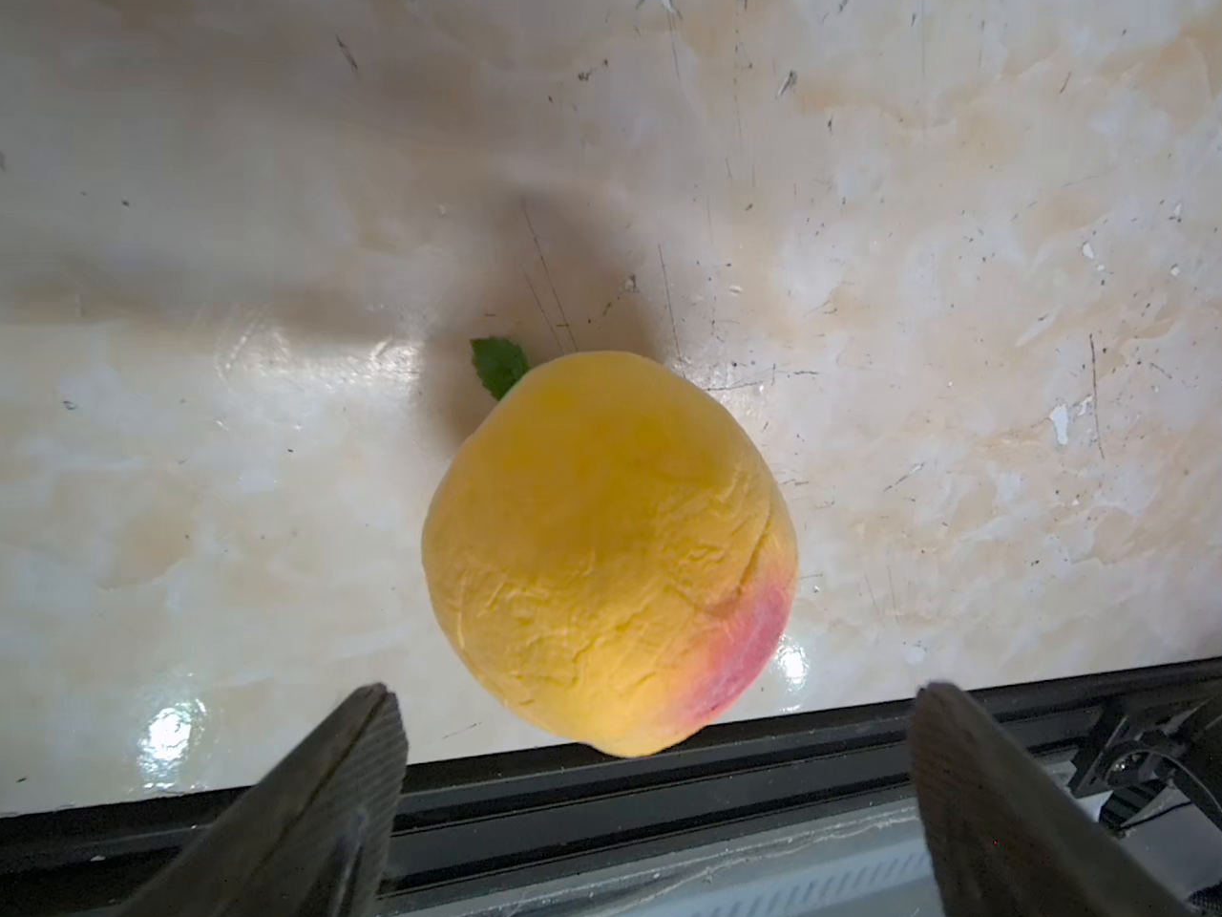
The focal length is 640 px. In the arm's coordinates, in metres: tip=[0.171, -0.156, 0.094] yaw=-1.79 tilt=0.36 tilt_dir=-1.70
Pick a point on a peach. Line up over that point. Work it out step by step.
Peach: pixel (607, 553)
Spot straight below the gripper: (621, 665)
Offset right in the picture ≈ 0.001 m
Offset up in the picture ≈ 0.016 m
Picture right, in the arm's axes = (cos(yaw), sin(yaw)) = (cos(-1.79), sin(-1.79)) = (-0.217, -0.976)
Picture up, in the arm's axes = (-sin(yaw), cos(yaw)) = (0.976, -0.217)
Move = offset right × picture right + offset up × picture up = 0.001 × (-0.217, -0.976) + 0.016 × (0.976, -0.217) = (0.015, -0.004) m
New position = tip + move = (0.171, -0.156) + (0.015, -0.004) = (0.186, -0.160) m
Distance to move = √(0.015² + (-0.004)²) = 0.016 m
Lined up already (within 0.02 m)? 0.016 < 0.02, so yes
